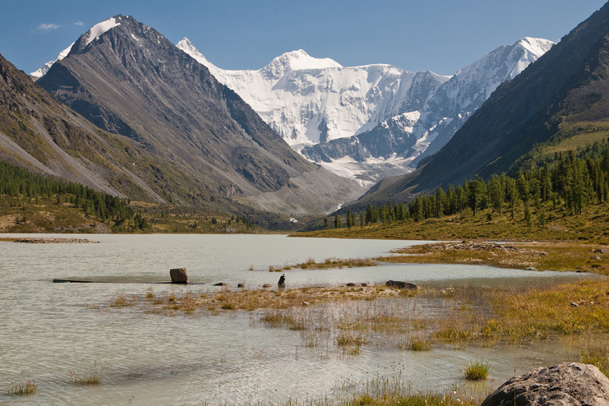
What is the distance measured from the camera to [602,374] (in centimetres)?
1289

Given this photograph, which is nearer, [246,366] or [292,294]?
[246,366]

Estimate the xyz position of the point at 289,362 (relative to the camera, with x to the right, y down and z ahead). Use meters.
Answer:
(-0.69, 7.63, 21.55)

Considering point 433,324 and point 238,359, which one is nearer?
point 238,359

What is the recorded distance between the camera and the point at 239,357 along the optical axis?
22.3m

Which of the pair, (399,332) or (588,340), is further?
(399,332)

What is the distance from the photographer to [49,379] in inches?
743

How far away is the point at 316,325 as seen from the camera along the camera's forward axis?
98.8ft

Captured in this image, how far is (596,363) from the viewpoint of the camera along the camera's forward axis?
724 inches

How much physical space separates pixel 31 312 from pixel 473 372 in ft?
99.6

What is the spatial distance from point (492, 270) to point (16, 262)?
73.5 metres

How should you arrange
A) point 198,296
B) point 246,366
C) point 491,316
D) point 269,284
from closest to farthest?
point 246,366 → point 491,316 → point 198,296 → point 269,284

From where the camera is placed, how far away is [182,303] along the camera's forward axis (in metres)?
38.3

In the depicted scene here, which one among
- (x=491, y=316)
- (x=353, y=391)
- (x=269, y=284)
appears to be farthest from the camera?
(x=269, y=284)

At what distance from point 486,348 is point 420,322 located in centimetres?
669

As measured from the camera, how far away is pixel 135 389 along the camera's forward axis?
17.8m

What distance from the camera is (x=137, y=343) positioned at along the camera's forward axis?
24.9 meters

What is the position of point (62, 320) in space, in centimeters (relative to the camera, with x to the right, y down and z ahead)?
(-1630, 797, 3096)

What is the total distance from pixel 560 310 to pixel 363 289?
19141mm

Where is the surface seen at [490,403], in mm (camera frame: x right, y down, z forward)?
(5534, 6011, 13378)

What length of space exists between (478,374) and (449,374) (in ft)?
4.62

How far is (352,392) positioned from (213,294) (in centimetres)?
2808

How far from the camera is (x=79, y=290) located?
45045 mm
